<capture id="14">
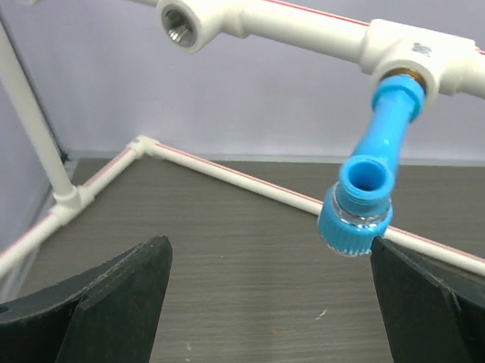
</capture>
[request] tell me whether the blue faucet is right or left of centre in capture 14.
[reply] right
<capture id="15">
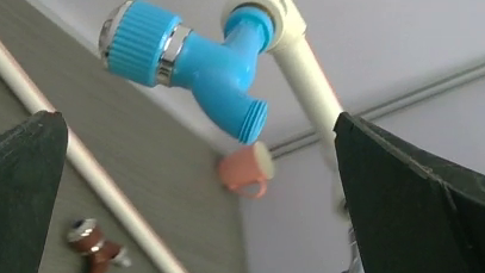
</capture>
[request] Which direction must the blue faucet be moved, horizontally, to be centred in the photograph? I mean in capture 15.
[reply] right
